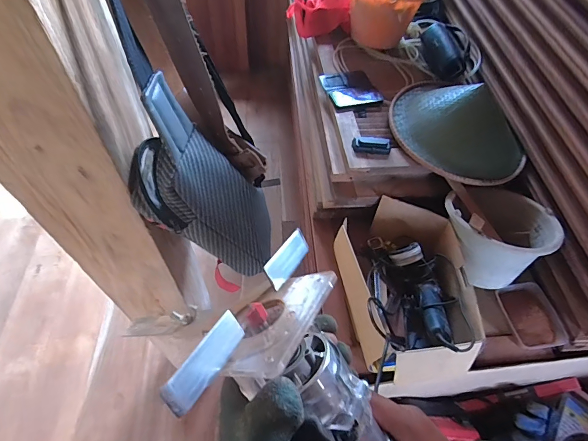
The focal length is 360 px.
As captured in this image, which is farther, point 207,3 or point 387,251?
point 207,3

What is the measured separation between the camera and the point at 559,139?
0.967m

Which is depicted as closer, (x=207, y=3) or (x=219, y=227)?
(x=219, y=227)

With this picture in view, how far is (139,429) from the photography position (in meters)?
1.116

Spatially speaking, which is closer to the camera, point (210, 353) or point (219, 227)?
point (210, 353)

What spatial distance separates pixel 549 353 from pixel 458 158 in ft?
1.900

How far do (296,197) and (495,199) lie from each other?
0.830 m

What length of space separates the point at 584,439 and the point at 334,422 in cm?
122.4

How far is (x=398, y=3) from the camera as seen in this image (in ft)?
4.057

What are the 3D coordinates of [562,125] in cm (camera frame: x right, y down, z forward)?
(71.9, -25.5, 96.8)

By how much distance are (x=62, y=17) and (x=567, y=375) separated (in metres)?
1.383

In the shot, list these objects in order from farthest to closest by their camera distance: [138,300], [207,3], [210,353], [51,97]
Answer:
[207,3], [138,300], [51,97], [210,353]

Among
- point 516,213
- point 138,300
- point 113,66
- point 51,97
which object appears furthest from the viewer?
point 516,213

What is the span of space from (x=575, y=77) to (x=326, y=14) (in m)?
0.863

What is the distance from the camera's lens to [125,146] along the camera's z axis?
1.550ft

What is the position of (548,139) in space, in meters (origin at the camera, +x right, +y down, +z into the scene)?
(0.712, -0.226, 1.013)

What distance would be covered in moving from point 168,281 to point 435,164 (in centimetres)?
77.8

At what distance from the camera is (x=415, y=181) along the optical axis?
1157 millimetres

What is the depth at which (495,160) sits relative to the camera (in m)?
1.021

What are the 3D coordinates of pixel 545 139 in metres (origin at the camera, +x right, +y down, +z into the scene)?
(0.711, -0.229, 1.021)

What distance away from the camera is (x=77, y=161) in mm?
428

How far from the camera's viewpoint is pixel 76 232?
1.802ft

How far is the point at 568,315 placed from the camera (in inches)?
36.40
